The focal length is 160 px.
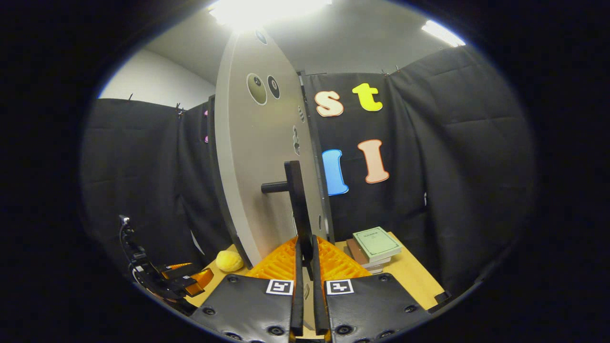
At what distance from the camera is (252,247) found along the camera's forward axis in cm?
10.5

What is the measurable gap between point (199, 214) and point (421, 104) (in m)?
1.732

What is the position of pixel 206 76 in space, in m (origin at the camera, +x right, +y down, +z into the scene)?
(-1.466, -1.647, 1.430)

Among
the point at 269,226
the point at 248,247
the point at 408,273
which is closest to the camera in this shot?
the point at 248,247

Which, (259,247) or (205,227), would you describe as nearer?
(259,247)

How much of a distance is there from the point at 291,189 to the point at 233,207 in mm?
48

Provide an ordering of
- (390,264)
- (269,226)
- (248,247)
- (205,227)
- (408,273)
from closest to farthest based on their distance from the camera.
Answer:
(248,247) → (269,226) → (408,273) → (390,264) → (205,227)

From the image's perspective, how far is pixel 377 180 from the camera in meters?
0.925

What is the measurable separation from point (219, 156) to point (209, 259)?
1271mm

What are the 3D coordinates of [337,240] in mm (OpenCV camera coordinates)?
(213, 505, 935)

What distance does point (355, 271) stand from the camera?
0.239 ft

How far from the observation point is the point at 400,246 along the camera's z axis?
1.704 ft

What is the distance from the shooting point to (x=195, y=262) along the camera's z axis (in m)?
0.816

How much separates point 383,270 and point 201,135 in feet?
4.541

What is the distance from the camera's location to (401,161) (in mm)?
884

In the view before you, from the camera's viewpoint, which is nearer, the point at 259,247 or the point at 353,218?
the point at 259,247

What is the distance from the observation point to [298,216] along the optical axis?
0.382 feet

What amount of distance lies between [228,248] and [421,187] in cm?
141.1

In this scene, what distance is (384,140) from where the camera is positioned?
0.924 m

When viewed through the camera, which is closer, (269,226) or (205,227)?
(269,226)

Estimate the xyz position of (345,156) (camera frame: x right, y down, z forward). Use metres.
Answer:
(0.252, -0.137, 0.935)

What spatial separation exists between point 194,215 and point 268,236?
104.5cm

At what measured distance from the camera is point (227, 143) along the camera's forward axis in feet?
0.326
